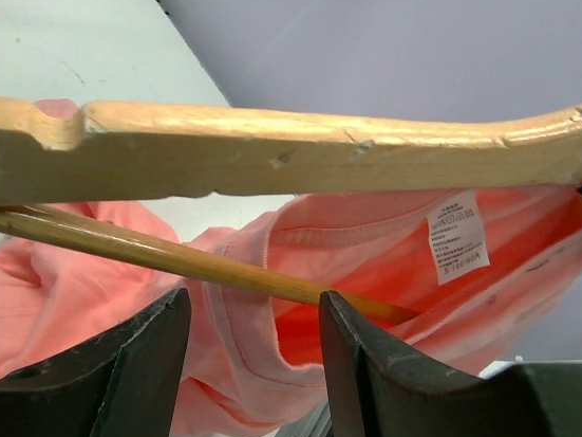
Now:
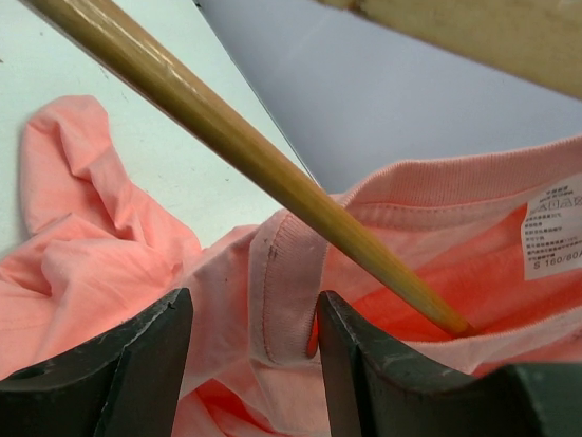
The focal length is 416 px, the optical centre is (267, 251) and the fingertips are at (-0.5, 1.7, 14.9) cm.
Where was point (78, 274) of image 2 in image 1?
[66, 268]
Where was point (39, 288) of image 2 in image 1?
[30, 279]
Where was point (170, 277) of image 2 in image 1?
[149, 273]
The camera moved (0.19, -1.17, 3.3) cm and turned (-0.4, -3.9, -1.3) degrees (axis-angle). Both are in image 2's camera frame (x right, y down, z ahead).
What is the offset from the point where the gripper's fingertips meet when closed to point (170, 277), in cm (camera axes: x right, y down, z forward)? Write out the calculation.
In image 1: (149, 273)
Lens distortion: small, but the shift is too small to rely on once the turn is undone
Estimated depth ≈ 34.7 cm
Right of the camera = (x − centre x) × depth / focal length = (170 − 267) × 34.7 / 416 = -8.1 cm
Down from the camera = (y − centre y) × depth / focal length = (277 − 251) × 34.7 / 416 = 2.2 cm
Offset = (right, down, depth) − fingertips = (-8.1, 2.2, 34.7) − (-0.5, 1.7, 14.9) = (-7.6, 0.5, 19.8) cm
Between the fingers? no
